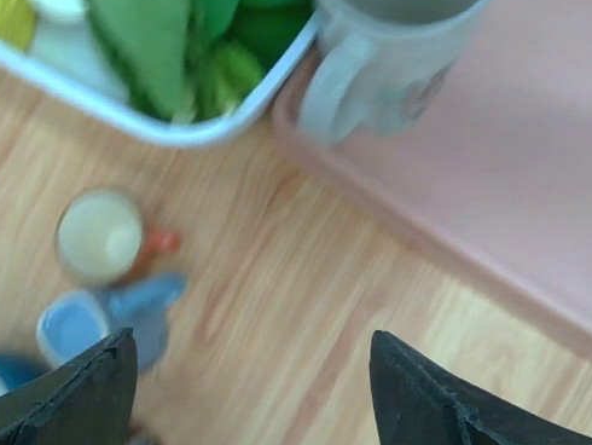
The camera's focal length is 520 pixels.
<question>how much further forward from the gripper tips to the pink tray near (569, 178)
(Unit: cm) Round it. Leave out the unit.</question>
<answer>20</answer>
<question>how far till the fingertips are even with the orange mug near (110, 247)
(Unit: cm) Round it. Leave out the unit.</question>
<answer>16</answer>
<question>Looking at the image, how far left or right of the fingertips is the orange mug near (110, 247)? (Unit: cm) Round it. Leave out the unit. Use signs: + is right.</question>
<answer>-10</answer>
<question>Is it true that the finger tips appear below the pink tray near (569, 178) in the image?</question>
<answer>yes</answer>
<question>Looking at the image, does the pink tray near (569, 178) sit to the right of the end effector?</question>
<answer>yes</answer>
